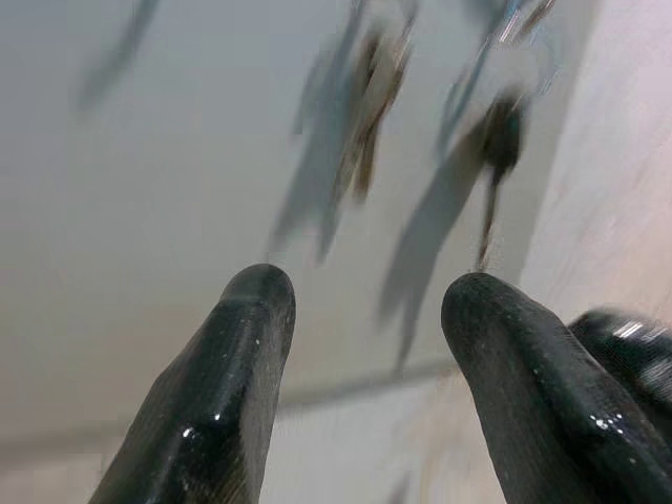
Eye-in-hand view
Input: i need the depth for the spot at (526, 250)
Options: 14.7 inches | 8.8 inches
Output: 8.8 inches
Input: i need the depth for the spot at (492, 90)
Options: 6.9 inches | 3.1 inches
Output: 6.9 inches
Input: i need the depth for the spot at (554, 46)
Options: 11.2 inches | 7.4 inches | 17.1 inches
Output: 7.4 inches
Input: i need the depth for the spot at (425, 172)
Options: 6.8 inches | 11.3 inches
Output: 6.8 inches
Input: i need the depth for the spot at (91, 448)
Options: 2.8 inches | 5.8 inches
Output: 5.8 inches
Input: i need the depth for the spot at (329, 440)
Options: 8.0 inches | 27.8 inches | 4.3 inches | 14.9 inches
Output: 8.0 inches
